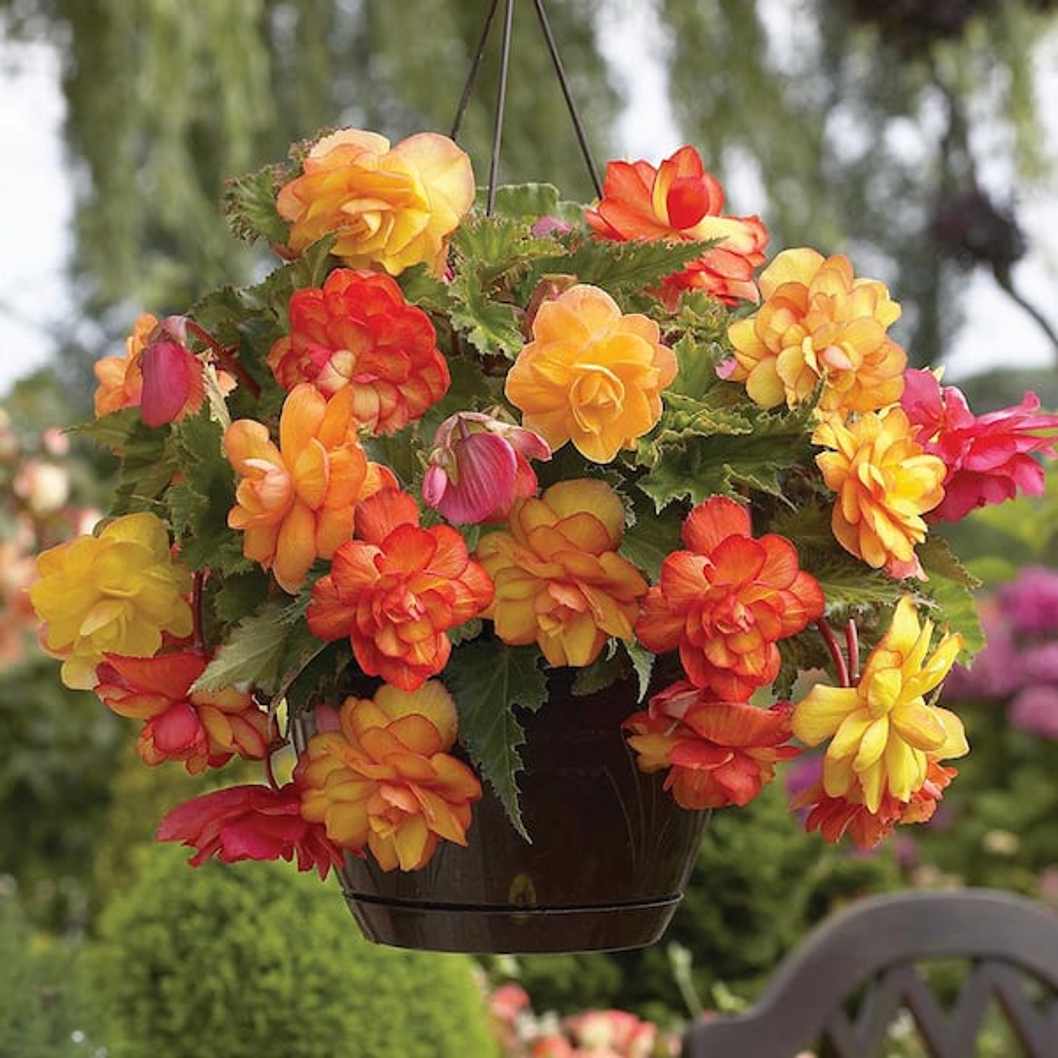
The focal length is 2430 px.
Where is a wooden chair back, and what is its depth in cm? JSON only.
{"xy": [905, 984], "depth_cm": 292.4}
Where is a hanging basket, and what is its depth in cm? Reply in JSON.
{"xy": [565, 863], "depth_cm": 163.9}
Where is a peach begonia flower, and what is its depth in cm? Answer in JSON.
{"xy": [298, 482], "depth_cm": 145.2}
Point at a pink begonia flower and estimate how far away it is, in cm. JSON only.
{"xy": [251, 827], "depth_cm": 152.6}
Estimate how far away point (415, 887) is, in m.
1.65
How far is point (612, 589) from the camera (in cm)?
150.7
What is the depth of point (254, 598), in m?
1.55
